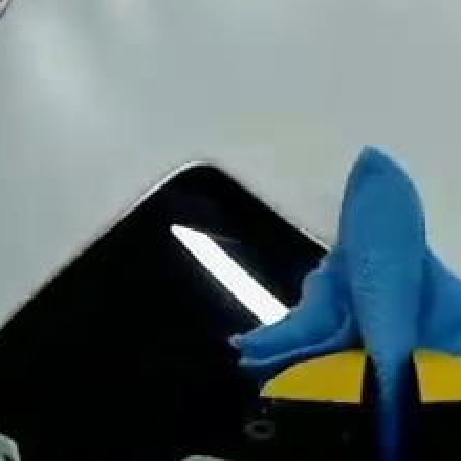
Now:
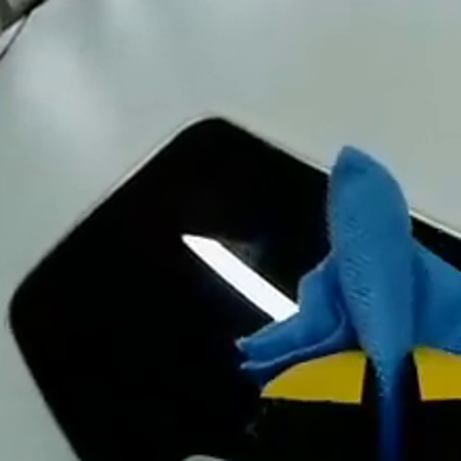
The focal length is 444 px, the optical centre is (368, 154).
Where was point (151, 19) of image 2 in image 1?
[147, 13]
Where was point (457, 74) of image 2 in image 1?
out of view
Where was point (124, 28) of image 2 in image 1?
[117, 19]
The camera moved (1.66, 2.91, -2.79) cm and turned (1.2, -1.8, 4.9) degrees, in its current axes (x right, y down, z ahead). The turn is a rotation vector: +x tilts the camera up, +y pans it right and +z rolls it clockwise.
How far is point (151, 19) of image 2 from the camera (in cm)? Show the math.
Match in image 1: (147, 13)
Lens distortion: too large to triangulate
Depth ≈ 36.0 cm
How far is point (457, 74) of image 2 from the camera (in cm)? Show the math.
Match in image 1: out of view, so can't triangulate
Depth ≈ 22.9 cm
